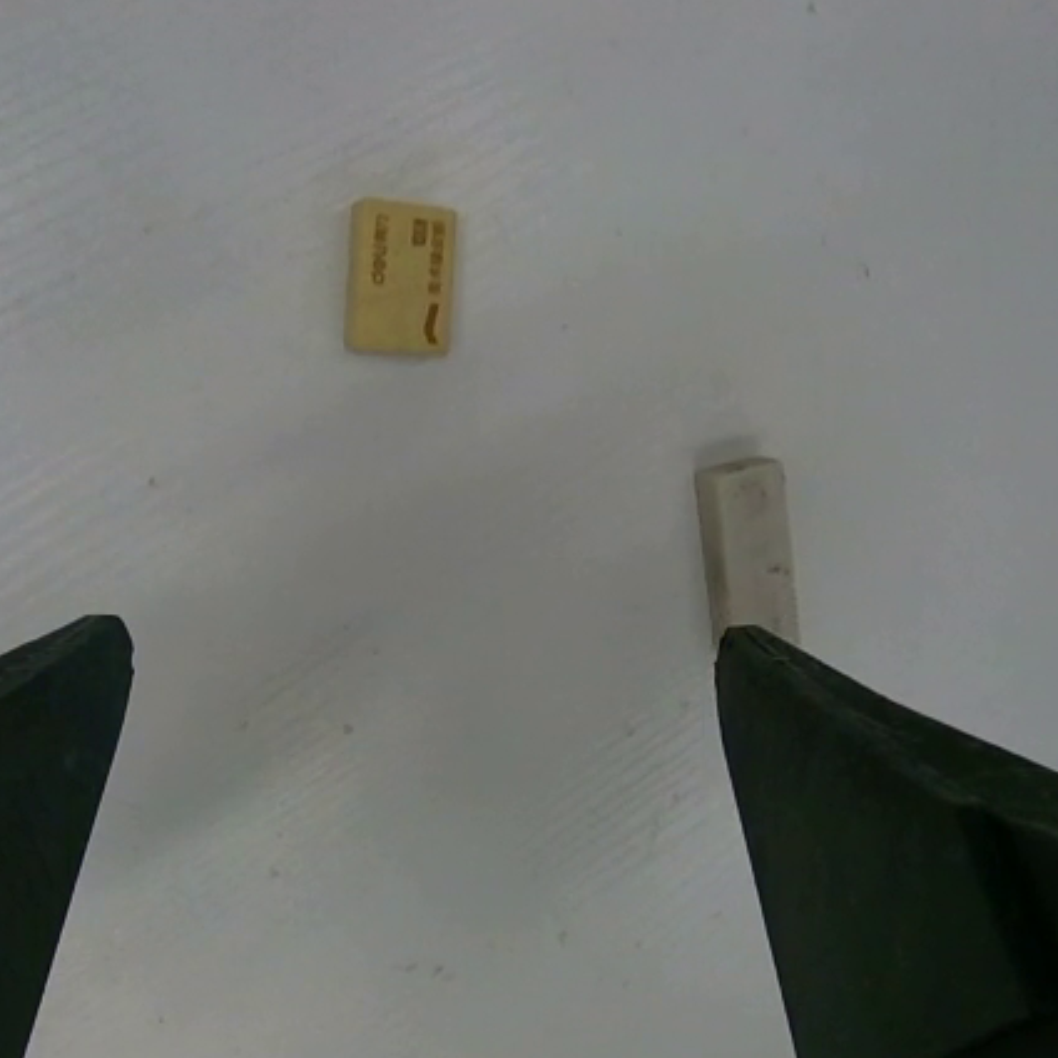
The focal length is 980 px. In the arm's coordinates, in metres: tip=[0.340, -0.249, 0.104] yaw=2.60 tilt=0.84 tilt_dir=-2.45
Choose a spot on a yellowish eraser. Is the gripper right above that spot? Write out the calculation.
Yellowish eraser: pixel (404, 242)
Where the gripper would land: (307, 567)
Gap right in the image ≈ 0.019 m
Gap up in the image ≈ 0.072 m
Image right, in the arm's axes = (cos(yaw), sin(yaw)) = (cos(2.60), sin(2.60)) = (-0.857, 0.516)
Image up, in the arm's axes = (-sin(yaw), cos(yaw)) = (-0.516, -0.857)
Move = gap right · image right + gap up · image up = 0.019 · (-0.857, 0.516) + 0.072 · (-0.516, -0.857) = (-0.053, -0.052) m
Goal = tip + move = (0.340, -0.249) + (-0.053, -0.052) = (0.287, -0.301) m
Distance to move = √((-0.053)² + (-0.052)²) = 0.074 m
Lined up (within 0.02 m)? 0.074 ≥ 0.02, so no
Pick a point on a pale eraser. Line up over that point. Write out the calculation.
Pale eraser: pixel (743, 504)
Where the gripper would land: (307, 567)
Gap right in the image ≈ 0.109 m
Gap up in the image ≈ 0.013 m
Image right, in the arm's axes = (cos(yaw), sin(yaw)) = (cos(2.60), sin(2.60)) = (-0.857, 0.516)
Image up, in the arm's axes = (-sin(yaw), cos(yaw)) = (-0.516, -0.857)
Move = gap right · image right + gap up · image up = 0.109 · (-0.857, 0.516) + 0.013 · (-0.516, -0.857) = (-0.100, 0.045) m
Goal = tip + move = (0.340, -0.249) + (-0.100, 0.045) = (0.240, -0.204) m
Distance to move = √((-0.100)² + 0.045²) = 0.110 m
Already lined up (within 0.02 m)? 0.110 ≥ 0.02, so no
